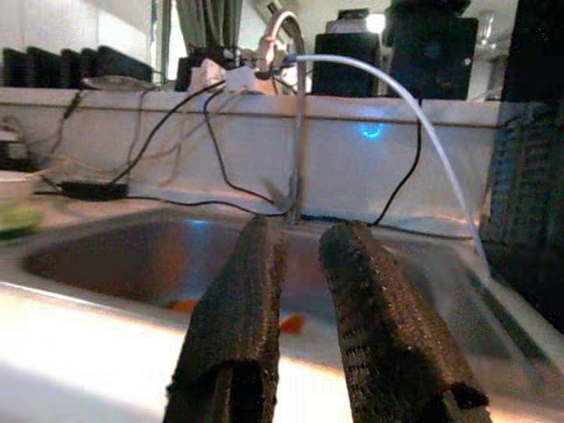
the curved tap at (300, 107) distance from viewpoint: 24.4 inches
the white hose at (429, 130) to pixel (115, 308) depth separation: 3.8 inches
nearer the camera, pixel (289, 189) or pixel (181, 79): Pixel (289, 189)
